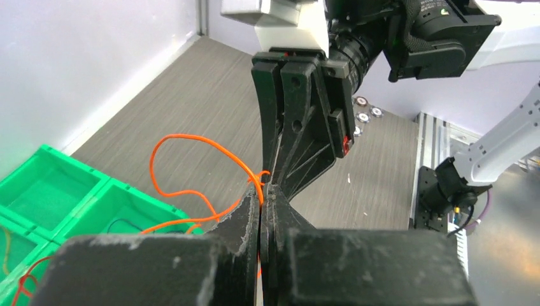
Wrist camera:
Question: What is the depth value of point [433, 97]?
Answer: Approx. 77.8 cm.

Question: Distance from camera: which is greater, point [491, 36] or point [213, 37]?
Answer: Point [213, 37].

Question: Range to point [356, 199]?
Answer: Approx. 61.3 cm.

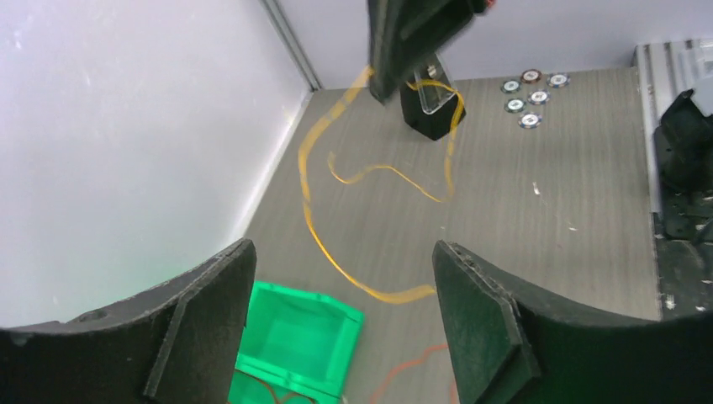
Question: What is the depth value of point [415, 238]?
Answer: Approx. 62.8 cm.

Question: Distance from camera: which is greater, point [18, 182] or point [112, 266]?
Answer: Point [112, 266].

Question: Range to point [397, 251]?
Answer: Approx. 62.8 cm.

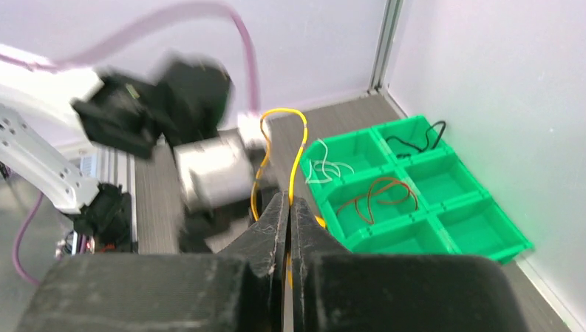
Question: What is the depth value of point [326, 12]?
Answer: Approx. 78.2 cm.

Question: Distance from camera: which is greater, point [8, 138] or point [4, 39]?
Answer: Point [4, 39].

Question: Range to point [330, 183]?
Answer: Approx. 65.8 cm.

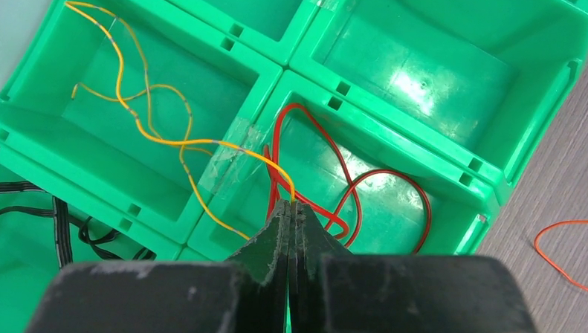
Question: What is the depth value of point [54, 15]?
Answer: Approx. 22.5 cm.

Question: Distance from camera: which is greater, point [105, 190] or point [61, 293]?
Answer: Point [105, 190].

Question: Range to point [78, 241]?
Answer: Approx. 26.8 cm.

